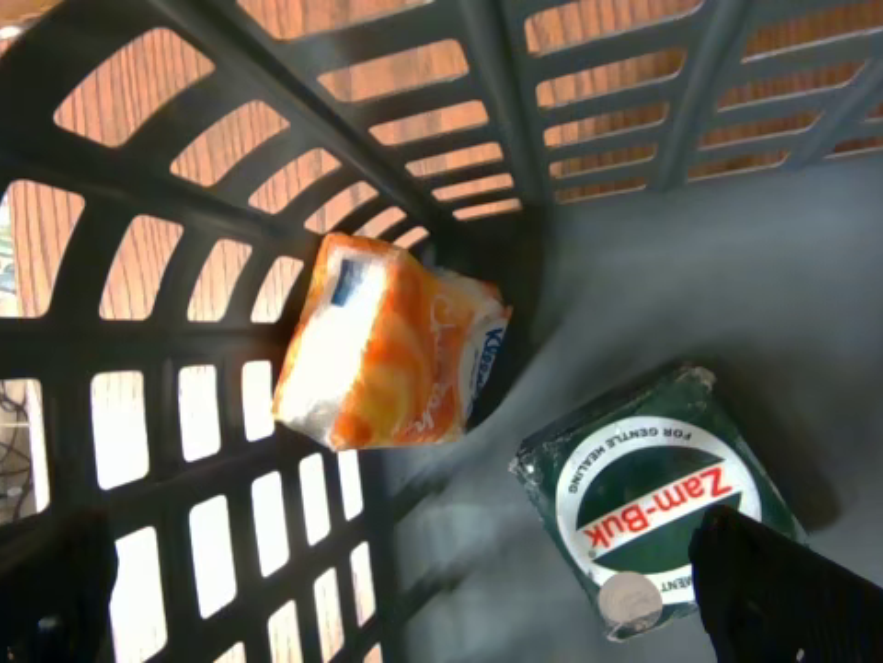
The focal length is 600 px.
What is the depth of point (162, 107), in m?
0.091
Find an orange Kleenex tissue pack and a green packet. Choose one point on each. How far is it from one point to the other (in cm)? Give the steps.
Orange Kleenex tissue pack: at (400, 332), depth ≈ 14.9 cm
Green packet: at (644, 459), depth ≈ 17.3 cm
Offset in the image plane ≈ 8.0 cm
Depth offset = 17.3 - 14.9 = 2.4 cm
Total distance = sqrt(offset in the image plane^2 + depth offset^2) = sqrt(8.0^2 + 2.4^2) = 8.4 cm
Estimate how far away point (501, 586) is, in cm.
21.0
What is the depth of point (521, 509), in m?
0.207
